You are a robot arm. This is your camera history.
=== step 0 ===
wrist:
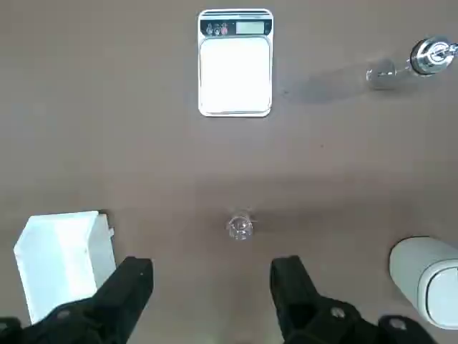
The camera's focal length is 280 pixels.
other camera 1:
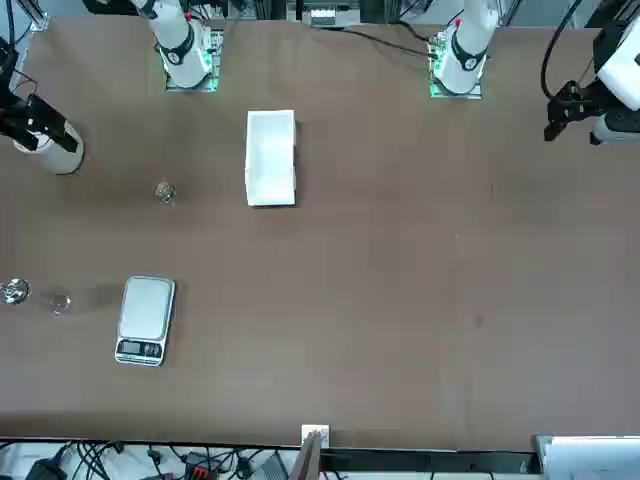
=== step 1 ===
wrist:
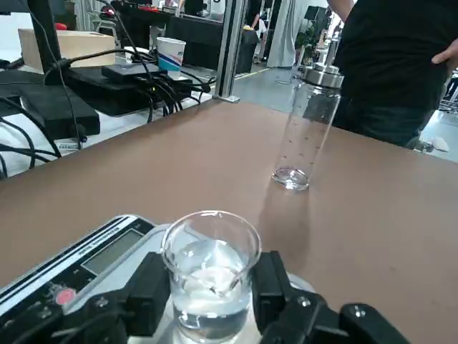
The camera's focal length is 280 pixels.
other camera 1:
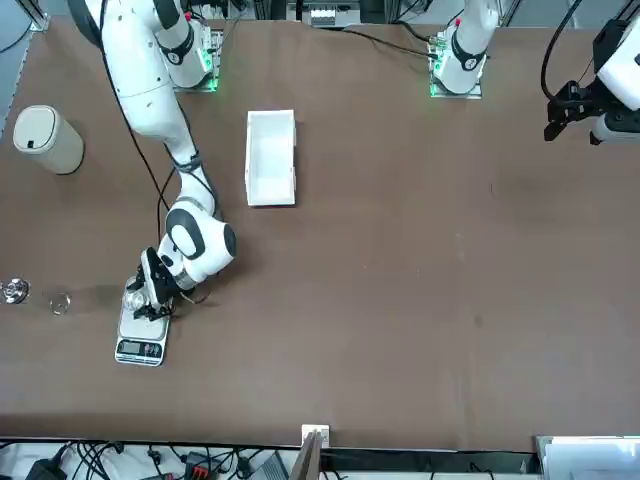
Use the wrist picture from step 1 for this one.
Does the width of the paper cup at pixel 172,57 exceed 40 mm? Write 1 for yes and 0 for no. 1
